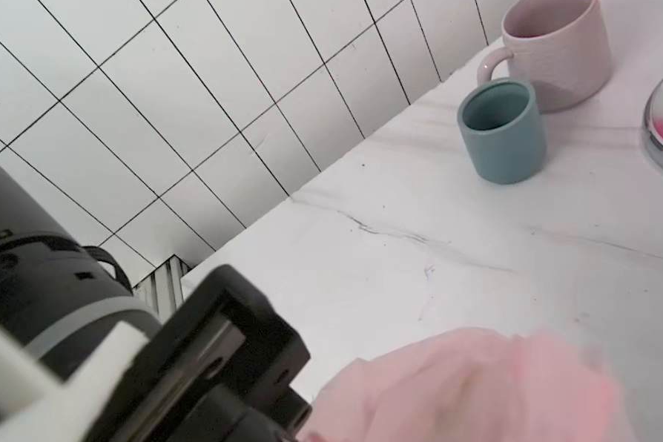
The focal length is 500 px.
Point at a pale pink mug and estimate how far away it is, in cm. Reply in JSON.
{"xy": [555, 52], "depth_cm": 49.2}
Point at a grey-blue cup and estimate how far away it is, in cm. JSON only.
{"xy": [515, 126], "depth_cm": 46.4}
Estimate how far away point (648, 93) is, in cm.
49.8
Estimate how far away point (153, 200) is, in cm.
67.9
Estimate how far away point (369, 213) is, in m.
0.598
